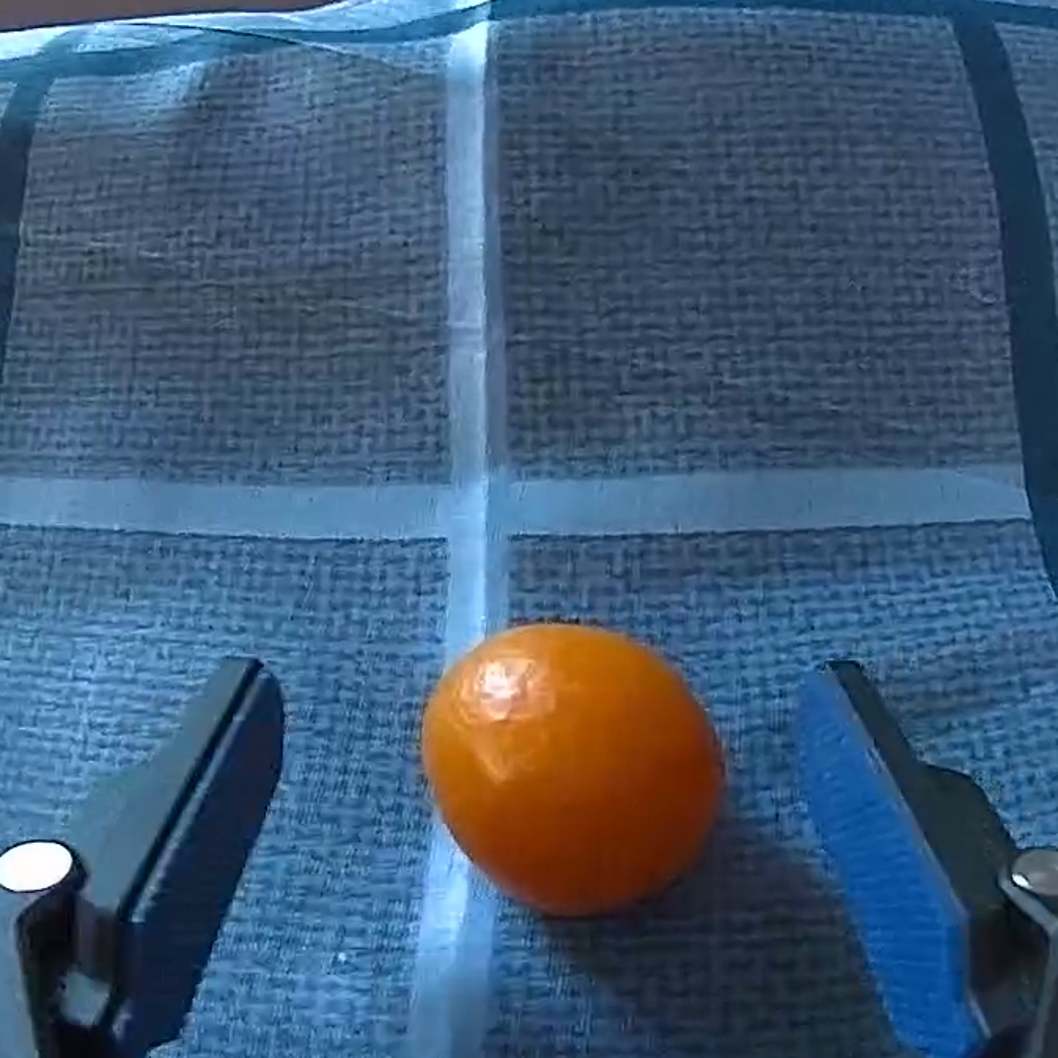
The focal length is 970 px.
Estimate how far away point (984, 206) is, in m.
0.17
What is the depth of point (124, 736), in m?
0.14
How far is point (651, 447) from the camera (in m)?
0.17
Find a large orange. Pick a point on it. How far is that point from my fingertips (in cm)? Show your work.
Where the fingertips would meet: at (540, 688), depth ≈ 12.9 cm
Large orange: at (569, 749), depth ≈ 11.1 cm
Forward = object depth − fingertip depth = 11.1 − 12.9 = -1.8 cm
Right of the fingertips ≈ 0.3 cm
Down from the fingertips ≈ 0.3 cm
Straight-line distance = √(forward² + right² + down²) = √((-1.8)² + 0.3² + 0.3²) = 1.8 cm
